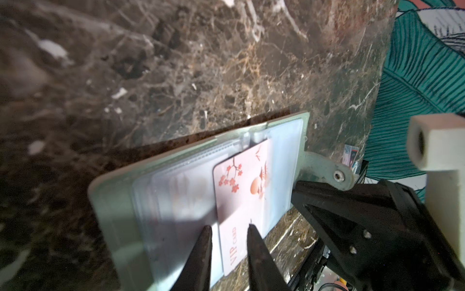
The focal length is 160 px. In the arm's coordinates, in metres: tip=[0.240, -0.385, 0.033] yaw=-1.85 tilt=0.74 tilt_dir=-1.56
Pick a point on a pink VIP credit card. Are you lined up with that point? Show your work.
Pink VIP credit card: at (241, 191)
Where the gripper would land if lowered vertically: (217, 226)
Error right in the picture ≈ 0.020 m
Error up in the picture ≈ 0.014 m
Picture right, in the arm's axes = (cos(yaw), sin(yaw)) = (cos(-1.85), sin(-1.85)) = (-0.276, -0.961)
Picture up, in the arm's axes = (-sin(yaw), cos(yaw)) = (0.961, -0.276)
Move = error right × picture right + error up × picture up = 0.020 × (-0.276, -0.961) + 0.014 × (0.961, -0.276) = (0.008, -0.023) m
Target = tip + move = (0.240, -0.385) + (0.008, -0.023) = (0.248, -0.408) m
Length of the move = √(0.008² + (-0.023)²) = 0.024 m
Lined up (within 0.02 m)? 0.024 ≥ 0.02, so no
